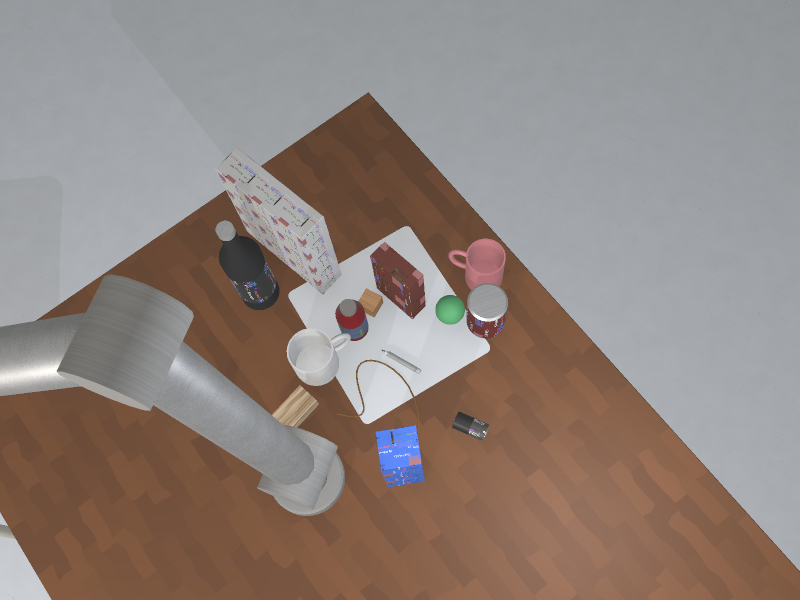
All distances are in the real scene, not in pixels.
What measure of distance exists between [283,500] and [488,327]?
483 millimetres

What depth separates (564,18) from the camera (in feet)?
9.65

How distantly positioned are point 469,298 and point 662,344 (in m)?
1.12

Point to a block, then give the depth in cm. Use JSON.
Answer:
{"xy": [296, 408], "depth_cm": 165.0}

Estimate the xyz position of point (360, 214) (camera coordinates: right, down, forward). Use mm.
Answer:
(-80, -174, 1811)

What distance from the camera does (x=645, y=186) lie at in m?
2.72

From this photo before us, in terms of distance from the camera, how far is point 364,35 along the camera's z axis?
2.96 meters

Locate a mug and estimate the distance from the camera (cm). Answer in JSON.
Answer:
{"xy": [315, 355], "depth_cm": 170.9}

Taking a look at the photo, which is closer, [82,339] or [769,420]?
[82,339]

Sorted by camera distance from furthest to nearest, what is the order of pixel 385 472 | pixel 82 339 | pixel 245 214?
pixel 245 214
pixel 385 472
pixel 82 339

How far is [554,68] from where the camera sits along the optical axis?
287.7 cm

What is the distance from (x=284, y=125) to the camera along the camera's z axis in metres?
2.86

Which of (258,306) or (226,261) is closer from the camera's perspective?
(226,261)

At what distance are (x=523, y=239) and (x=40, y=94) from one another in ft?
5.44

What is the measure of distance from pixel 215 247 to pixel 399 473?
0.62 m

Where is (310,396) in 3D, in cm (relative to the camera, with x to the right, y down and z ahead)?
(-16.6, 17.9, 165.6)

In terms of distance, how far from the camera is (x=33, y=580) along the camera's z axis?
241.3 centimetres

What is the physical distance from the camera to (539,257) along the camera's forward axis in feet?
8.72

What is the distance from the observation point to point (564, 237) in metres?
2.67
